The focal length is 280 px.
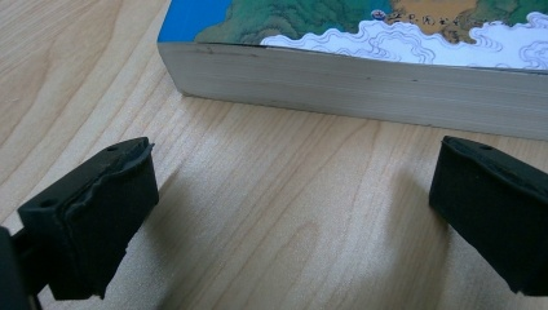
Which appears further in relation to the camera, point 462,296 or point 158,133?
point 158,133

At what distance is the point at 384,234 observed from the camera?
9.1 cm

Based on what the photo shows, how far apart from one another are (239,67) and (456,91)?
0.068 meters

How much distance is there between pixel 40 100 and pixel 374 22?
0.126 m

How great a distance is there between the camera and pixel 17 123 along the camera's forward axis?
0.345 feet

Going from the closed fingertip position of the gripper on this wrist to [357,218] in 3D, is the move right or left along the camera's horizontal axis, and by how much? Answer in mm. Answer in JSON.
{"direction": "right", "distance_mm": 18}

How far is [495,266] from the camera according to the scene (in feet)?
0.220

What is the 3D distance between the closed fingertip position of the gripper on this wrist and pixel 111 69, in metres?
0.088

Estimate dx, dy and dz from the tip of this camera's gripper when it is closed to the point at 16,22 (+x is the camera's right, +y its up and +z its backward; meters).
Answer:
(-0.125, 0.065, -0.011)

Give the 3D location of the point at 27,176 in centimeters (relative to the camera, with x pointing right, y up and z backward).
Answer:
(-8.6, -0.8, -9.7)

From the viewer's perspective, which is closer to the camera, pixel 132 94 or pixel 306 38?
pixel 306 38

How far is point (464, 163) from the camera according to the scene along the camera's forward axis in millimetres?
73

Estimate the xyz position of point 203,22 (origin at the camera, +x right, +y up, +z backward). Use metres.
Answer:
(-0.021, 0.040, -0.085)

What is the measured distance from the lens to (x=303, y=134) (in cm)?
10.5

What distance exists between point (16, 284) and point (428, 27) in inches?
4.43

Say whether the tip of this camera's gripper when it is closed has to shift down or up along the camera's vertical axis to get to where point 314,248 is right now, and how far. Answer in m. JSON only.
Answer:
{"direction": "down", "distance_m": 0.024}

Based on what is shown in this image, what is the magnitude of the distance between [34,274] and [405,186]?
0.103 metres

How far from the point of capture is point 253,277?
0.086 meters

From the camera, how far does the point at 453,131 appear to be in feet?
0.347

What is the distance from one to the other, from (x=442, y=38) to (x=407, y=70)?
0.014 m

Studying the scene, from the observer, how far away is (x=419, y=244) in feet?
0.295

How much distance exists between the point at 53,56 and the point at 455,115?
161 mm

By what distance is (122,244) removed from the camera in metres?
0.069

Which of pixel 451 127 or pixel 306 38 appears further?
pixel 451 127

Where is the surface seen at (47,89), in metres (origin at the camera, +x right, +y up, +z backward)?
(-0.090, 0.026, -0.111)
